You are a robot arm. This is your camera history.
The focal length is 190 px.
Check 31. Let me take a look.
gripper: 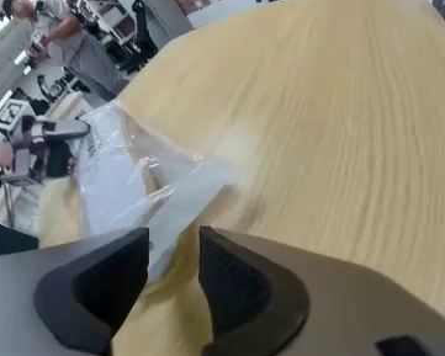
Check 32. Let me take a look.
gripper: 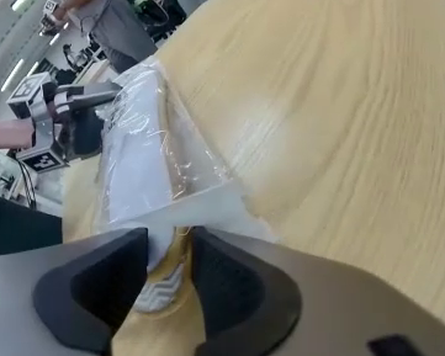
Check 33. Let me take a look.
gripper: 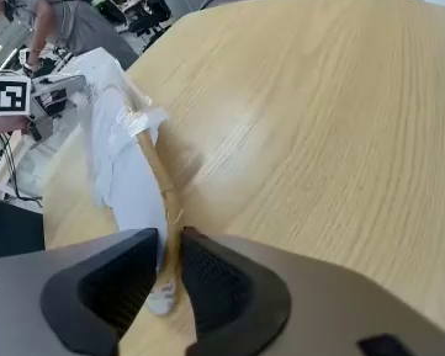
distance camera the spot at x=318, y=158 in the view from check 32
~10.3 centimetres
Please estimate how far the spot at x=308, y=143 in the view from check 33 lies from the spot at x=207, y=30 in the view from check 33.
~31.6 centimetres
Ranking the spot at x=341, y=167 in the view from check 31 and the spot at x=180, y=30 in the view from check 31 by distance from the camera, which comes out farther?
the spot at x=180, y=30 in the view from check 31
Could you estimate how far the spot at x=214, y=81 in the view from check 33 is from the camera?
~22.0 centimetres
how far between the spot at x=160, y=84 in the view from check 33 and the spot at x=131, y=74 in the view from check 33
~16.1 centimetres
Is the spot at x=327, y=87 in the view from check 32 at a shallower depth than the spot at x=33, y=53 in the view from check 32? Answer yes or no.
yes
